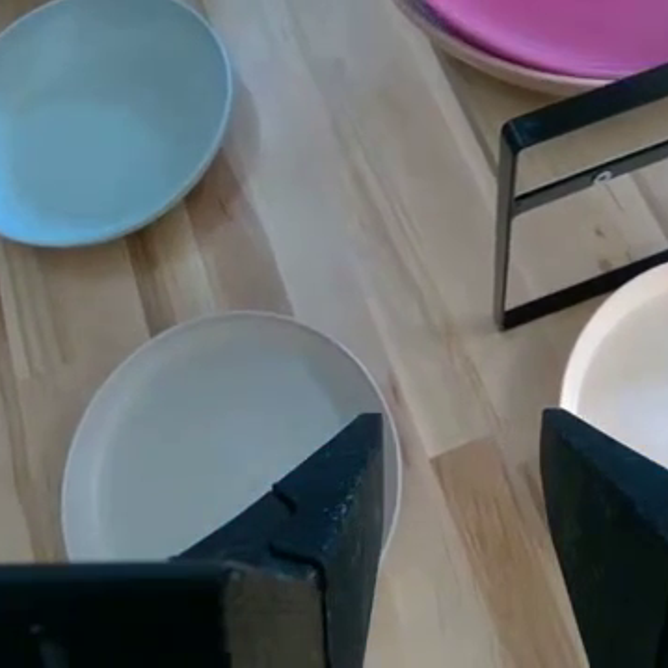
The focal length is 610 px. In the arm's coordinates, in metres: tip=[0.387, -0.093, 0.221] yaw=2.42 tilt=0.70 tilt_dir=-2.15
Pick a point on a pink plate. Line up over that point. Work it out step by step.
Pink plate: pixel (605, 38)
Going straight down, the gripper lands at: (478, 509)
Gap right in the picture ≈ 0.086 m
Gap up in the picture ≈ 0.273 m
Picture right, in the arm's axes = (cos(yaw), sin(yaw)) = (cos(2.42), sin(2.42)) = (-0.751, 0.661)
Picture up, in the arm's axes = (-sin(yaw), cos(yaw)) = (-0.661, -0.751)
Move = gap right · picture right + gap up · picture up = 0.086 · (-0.751, 0.661) + 0.273 · (-0.661, -0.751) = (-0.245, -0.148) m
Target = tip + move = (0.387, -0.093) + (-0.245, -0.148) = (0.142, -0.241) m
Distance to move = √((-0.245)² + (-0.148)²) = 0.286 m
Lined up to begin with (within 0.02 m)? 0.286 ≥ 0.02, so no
